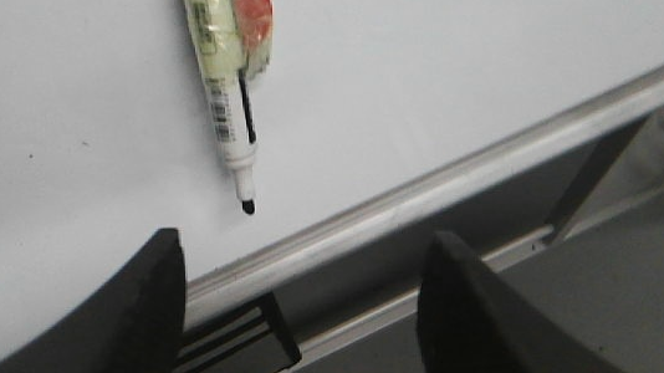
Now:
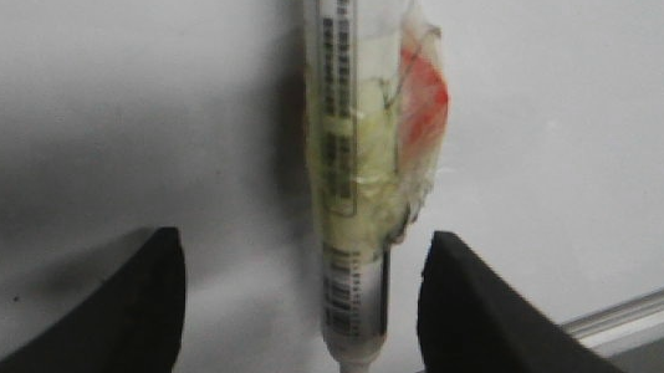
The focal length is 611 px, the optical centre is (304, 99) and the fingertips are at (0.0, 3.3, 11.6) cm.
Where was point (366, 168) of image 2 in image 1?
[216, 21]
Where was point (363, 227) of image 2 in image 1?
[222, 60]
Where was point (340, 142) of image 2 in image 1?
[200, 6]
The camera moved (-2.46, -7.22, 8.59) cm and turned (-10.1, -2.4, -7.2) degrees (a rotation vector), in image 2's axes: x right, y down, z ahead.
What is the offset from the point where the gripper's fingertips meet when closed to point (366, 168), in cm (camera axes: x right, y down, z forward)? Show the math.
Match in image 1: (216, 21)
Lens distortion: small
With the camera's turn undone = (216, 21) rotated by (10.1, 2.4, 7.2) degrees = (257, -101)
Parallax in y = -101 - 168 = -269 px
Pixels from centre = -101 - 99 = -200 px
Depth = (focal length * move down - pixels from centre * move ahead) / parallax = (611 * (-7.22) - (-200) * 8.59) / (-269) = (-4411.42 - (-1718)) / (-269) = -2693.42 / (-269) = 10.0 cm
Right of the camera = (x - centre x) * depth / focal length = (366 - 304) * 10.0 / 611 = 1.0 cm
Down from the camera = (y - centre y) * depth / focal length = (168 - 99) * 10.0 / 611 = 1.1 cm
From the fingertips = (right, down, depth) - fingertips = (1.0, 1.1, 10.0) - (0.0, 3.3, 11.6) = (1.0, -2.2, -1.6) cm
Between the fingers? no
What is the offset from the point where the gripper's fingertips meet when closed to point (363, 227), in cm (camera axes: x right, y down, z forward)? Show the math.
Match in image 1: (222, 60)
Lens distortion: small
With the camera's turn undone = (222, 60) rotated by (10.1, 2.4, 7.2) degrees = (258, -59)
Parallax in y = -59 - 227 = -286 px
Pixels from centre = -59 - 99 = -158 px
Depth = (focal length * move down - pixels from centre * move ahead) / parallax = (611 * (-7.22) - (-158) * 8.59) / (-286) = (-4411.42 - (-1357.22)) / (-286) = -3054.2 / (-286) = 10.7 cm
Right of the camera = (x - centre x) * depth / focal length = (363 - 304) * 10.7 / 611 = 1.0 cm
Down from the camera = (y - centre y) * depth / focal length = (227 - 99) * 10.7 / 611 = 2.2 cm
From the fingertips = (right, down, depth) - fingertips = (1.0, 2.2, 10.7) - (0.0, 3.3, 11.6) = (1.0, -1.1, -0.9) cm
Between the fingers? maybe
